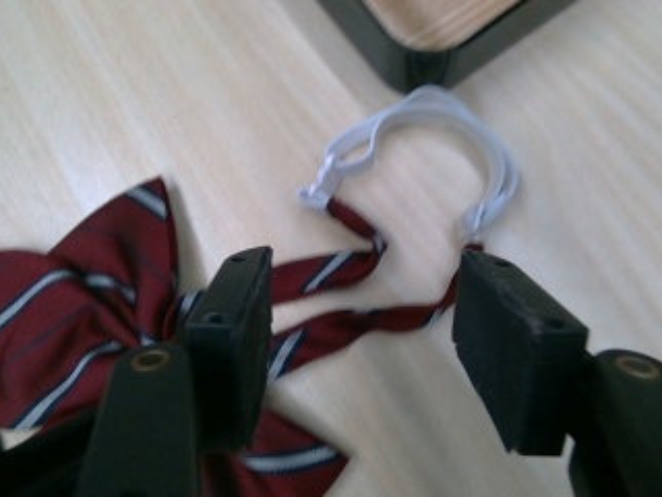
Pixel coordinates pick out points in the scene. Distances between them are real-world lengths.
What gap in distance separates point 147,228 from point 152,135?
43 mm

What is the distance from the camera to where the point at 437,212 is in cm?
16.6

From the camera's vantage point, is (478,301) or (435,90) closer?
(478,301)

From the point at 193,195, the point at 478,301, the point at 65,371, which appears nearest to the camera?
the point at 478,301

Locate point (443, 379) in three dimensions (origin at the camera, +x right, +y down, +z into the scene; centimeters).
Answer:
(3.9, 4.5, 15.6)

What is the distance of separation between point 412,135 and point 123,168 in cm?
11.3

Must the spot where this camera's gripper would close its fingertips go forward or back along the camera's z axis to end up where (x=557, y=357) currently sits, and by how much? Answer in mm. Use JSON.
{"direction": "back", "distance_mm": 42}

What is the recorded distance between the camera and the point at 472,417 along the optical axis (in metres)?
0.153

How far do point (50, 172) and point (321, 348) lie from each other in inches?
5.05

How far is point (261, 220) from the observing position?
168mm

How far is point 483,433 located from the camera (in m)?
0.152

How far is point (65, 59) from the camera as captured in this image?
0.184 metres

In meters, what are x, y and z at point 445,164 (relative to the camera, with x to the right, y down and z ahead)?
(0.043, -0.031, 0.169)

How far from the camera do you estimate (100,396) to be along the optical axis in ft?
0.484

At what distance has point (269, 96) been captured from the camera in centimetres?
17.7

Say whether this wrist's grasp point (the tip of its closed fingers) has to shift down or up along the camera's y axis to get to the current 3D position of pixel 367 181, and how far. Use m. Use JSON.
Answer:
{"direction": "up", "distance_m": 0.032}

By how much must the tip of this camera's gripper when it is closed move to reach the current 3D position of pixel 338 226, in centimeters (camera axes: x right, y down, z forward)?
(-0.3, -1.4, 5.4)

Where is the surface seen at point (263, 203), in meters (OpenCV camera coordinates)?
(-0.025, -0.017, 0.169)

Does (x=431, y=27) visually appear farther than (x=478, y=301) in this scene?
Yes

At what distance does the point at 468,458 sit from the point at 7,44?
0.803 ft

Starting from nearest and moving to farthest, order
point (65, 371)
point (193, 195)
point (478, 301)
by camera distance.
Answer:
1. point (478, 301)
2. point (65, 371)
3. point (193, 195)

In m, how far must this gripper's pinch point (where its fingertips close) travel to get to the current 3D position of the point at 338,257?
0.050

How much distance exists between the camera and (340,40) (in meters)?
0.179

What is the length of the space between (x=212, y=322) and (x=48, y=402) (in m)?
0.111

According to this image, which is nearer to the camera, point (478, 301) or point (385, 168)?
point (478, 301)

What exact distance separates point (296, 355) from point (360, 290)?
0.032 metres

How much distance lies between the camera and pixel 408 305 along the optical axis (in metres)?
0.156
